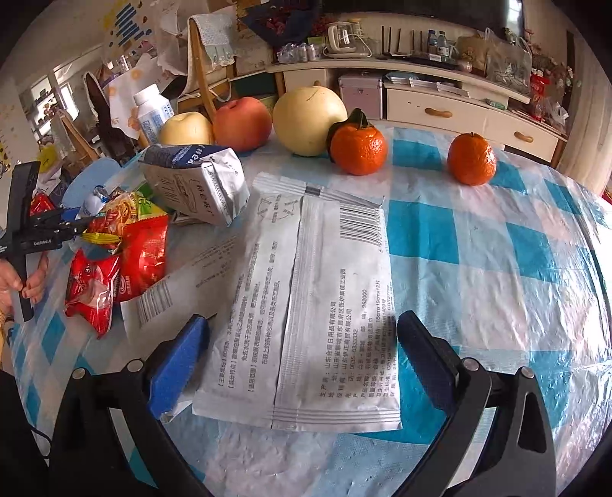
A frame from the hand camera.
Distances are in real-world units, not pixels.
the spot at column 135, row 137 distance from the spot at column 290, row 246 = 1496 millimetres.
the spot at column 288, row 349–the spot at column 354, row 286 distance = 43 millimetres.
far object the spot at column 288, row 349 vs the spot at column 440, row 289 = The spot at column 440, row 289.
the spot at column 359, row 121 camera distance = 182 millimetres.
